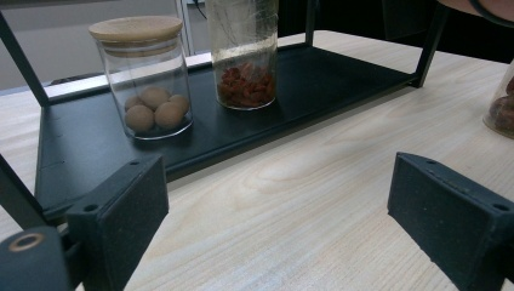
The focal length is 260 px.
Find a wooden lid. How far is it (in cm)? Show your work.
Pixel: (140, 28)
Edge pixels: (90, 32), (181, 26)
Size in pixels = √((181 - 90)² + (32 - 26)²) = 91 px
True size ≈ 6.2 cm
Depth = focal length · true size / size in pixels = 260 · 6.2 / 91 = 17.7 cm
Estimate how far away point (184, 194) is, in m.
0.183
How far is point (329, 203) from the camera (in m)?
0.172
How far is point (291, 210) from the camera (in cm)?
16.8
